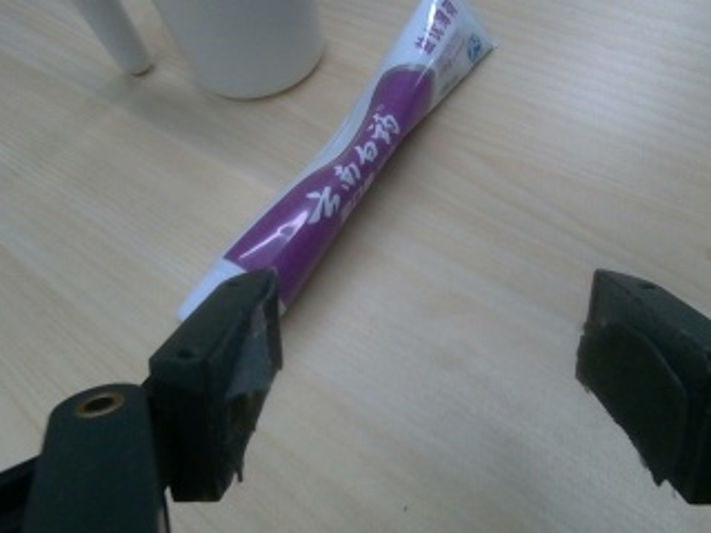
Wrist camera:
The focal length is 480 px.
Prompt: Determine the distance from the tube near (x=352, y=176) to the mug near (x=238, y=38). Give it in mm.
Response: I get 89 millimetres.

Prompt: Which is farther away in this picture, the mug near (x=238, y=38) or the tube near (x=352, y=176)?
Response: the mug

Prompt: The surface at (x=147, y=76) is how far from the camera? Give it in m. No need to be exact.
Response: Somewhere near 0.26 metres.

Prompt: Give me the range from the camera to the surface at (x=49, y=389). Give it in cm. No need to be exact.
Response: It's 18 centimetres away.

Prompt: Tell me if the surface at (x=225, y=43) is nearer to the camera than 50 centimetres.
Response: Yes.

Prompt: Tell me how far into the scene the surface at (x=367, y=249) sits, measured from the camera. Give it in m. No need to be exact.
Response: I'd say 0.19 metres.

